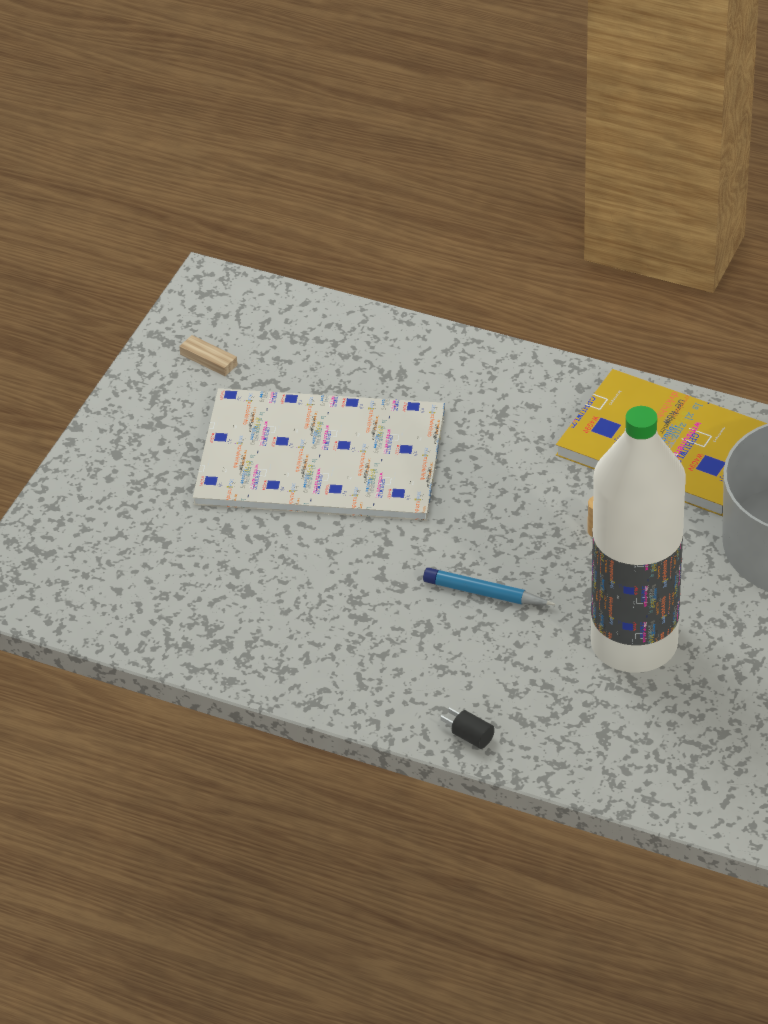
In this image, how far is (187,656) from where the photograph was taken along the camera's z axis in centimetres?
341.1

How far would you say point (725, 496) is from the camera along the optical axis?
11.273ft

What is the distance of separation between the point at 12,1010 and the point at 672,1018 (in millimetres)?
820

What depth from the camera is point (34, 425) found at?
4.955m

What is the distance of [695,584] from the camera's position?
3459 millimetres

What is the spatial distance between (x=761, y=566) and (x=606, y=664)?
0.193 meters

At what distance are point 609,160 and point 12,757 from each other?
1293mm

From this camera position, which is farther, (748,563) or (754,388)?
(754,388)

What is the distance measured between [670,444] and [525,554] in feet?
0.698

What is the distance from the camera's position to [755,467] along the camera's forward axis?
351.6 cm

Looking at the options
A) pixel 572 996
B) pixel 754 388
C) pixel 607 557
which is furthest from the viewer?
pixel 754 388

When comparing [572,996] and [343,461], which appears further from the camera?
[572,996]

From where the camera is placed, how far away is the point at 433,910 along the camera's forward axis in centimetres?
429.9

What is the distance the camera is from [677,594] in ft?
10.933

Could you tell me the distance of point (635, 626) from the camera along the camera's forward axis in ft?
10.921

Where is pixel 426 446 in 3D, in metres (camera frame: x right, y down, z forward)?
(0.045, -0.070, 3.598)

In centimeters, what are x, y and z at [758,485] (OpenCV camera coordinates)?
(39.2, -2.8, 353.8)
